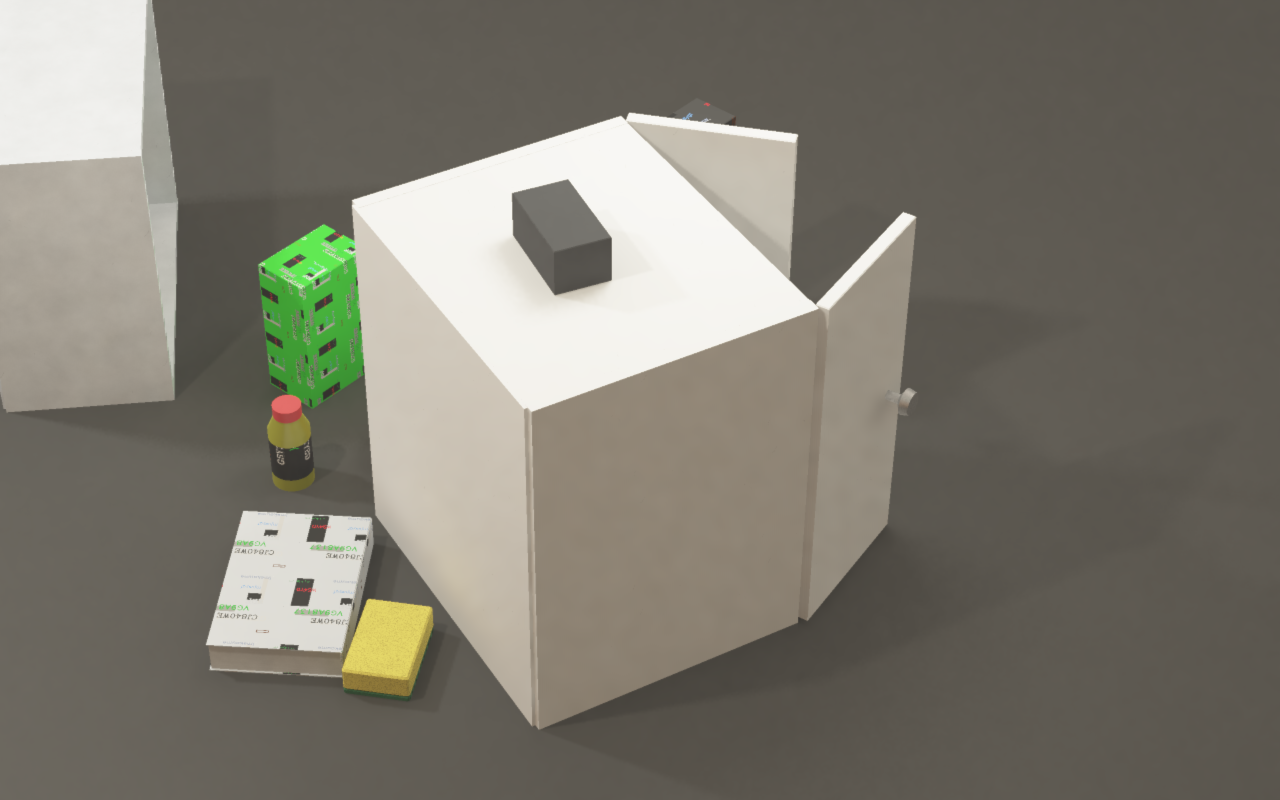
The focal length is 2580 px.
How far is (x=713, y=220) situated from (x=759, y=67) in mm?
971

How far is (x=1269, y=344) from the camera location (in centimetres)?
290.1

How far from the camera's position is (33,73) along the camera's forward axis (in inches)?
107.16

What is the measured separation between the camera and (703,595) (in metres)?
2.45

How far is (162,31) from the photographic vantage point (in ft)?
11.13

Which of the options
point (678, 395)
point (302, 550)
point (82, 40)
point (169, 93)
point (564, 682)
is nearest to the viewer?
point (678, 395)

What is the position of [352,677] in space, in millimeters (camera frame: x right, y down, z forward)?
(-274, 264, 2457)

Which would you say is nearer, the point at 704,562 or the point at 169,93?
the point at 704,562

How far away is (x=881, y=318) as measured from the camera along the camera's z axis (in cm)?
242.9

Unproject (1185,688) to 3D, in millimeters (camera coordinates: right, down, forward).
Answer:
(526, 278, 2488)

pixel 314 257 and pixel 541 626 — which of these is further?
pixel 314 257

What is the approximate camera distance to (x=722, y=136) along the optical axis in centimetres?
252.2

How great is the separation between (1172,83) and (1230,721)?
1124 millimetres

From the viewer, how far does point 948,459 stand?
274.4cm

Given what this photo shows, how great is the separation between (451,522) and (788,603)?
342 mm

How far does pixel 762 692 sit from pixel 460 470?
0.37m

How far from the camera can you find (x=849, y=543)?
8.461 feet
